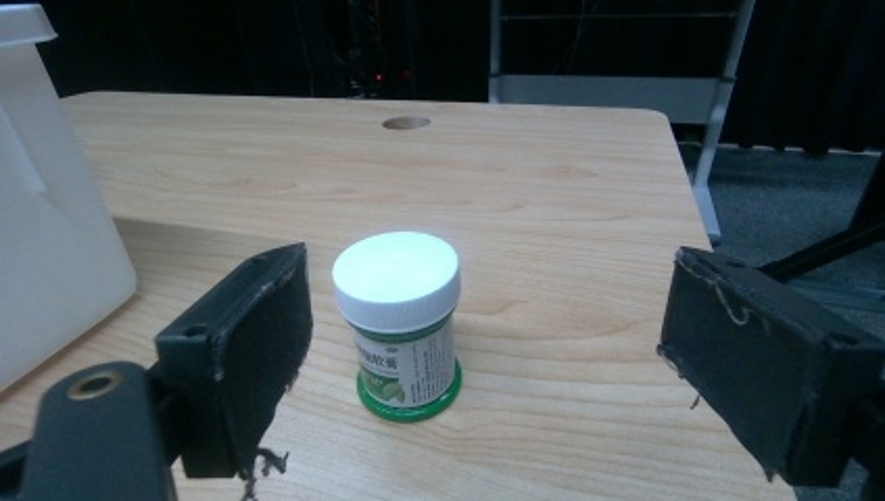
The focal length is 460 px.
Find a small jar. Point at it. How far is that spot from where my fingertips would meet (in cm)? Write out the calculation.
Where the fingertips would meet: pixel (477, 276), depth ≈ 11.2 cm
Small jar: pixel (395, 270), depth ≈ 14.2 cm
Ahead = object depth - fingertip depth = 14.2 - 11.2 = 3.0 cm
Right of the fingertips ≈ -2.3 cm
Down from the fingertips ≈ 0.0 cm
Distance = √(ahead² + right² + down²) = √(3.0² + (-2.3)² + 0.0²) = 3.8 cm
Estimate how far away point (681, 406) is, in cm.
15.9
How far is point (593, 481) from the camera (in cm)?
13.7
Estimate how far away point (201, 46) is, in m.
1.984
